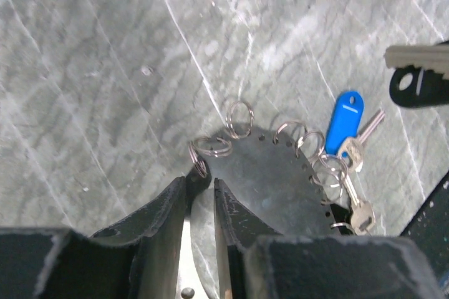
Move the blue tag, not the camera: which way, horizontally, gets it centred in the image? -> left
In camera-relative terms, what left/right, up/down and forward/back movement carries the key seen at (352, 146) to the position of the blue tag seen at (348, 111)? (in millimetres) -> 5 millimeters to the left, 24 millimeters up, 4 millimeters back
